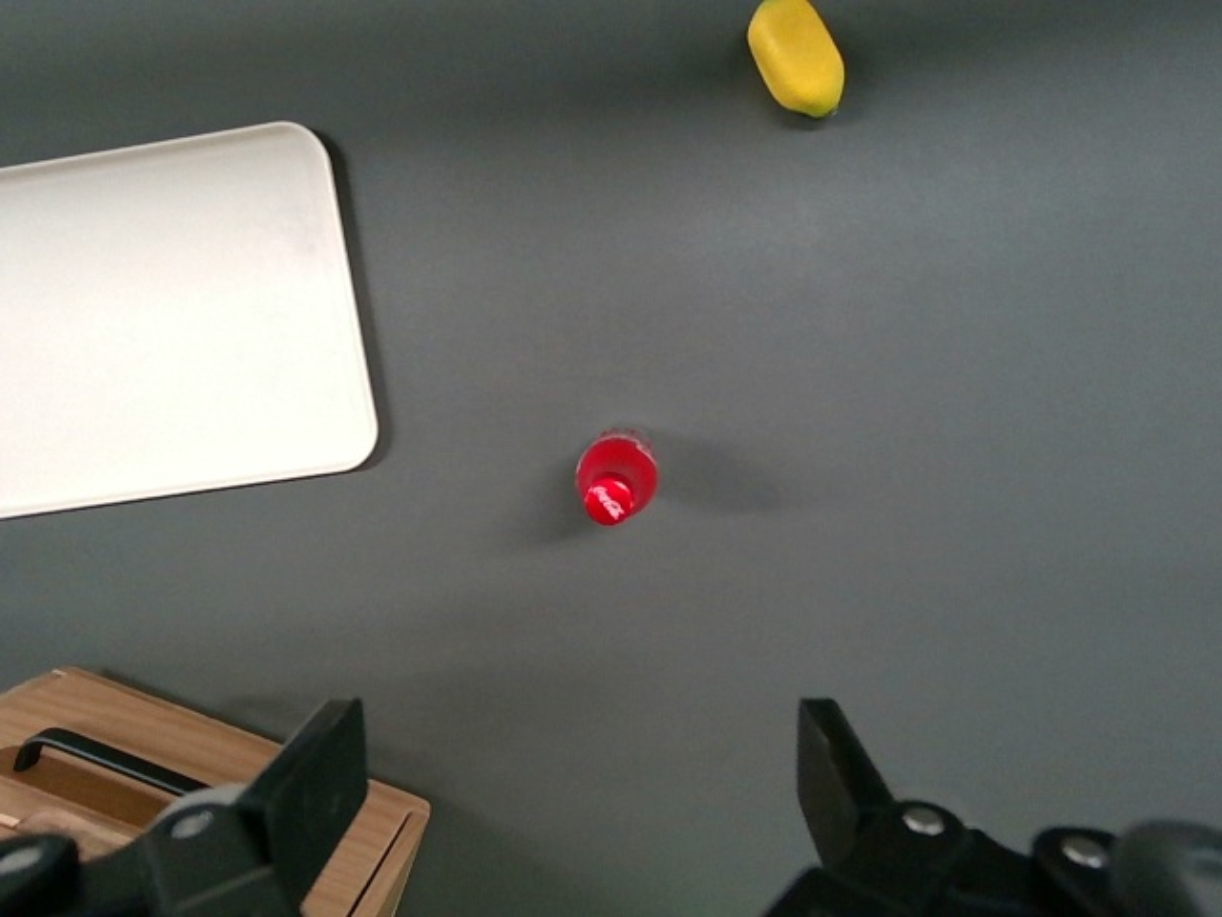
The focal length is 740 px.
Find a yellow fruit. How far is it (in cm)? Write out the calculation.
Pixel: (791, 42)
Edges: (763, 74), (831, 40)
Size in pixels = √((831 - 763)² + (74 - 40)²) = 76 px
True size ≈ 5.0 cm
Depth = focal length × true size / size in pixels = 740 × 5.0 / 76 = 48.7 cm
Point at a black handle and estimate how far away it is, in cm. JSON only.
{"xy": [62, 740], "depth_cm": 52.5}
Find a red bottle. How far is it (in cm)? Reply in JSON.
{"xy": [617, 469], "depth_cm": 44.9}
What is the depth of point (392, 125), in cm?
55.4
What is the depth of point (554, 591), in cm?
59.8
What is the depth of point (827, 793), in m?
0.116
